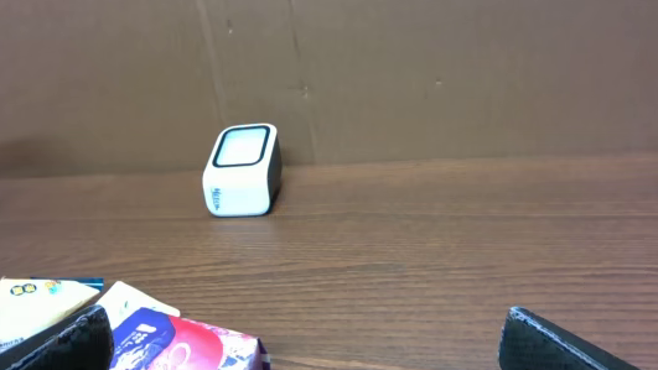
The actual distance between the spot at (425, 314) and the spot at (202, 53) is close to 50cm.
The spot at (648, 347) is at a depth of 29cm.
Of the spot at (100, 116) and the spot at (343, 201), the one sitting further away is the spot at (100, 116).
Between the spot at (418, 100) and the spot at (425, 314), the one that comes first in depth is the spot at (425, 314).
The depth at the spot at (202, 53) is 61cm.
Measured from the camera, the spot at (633, 265) is 37cm away.
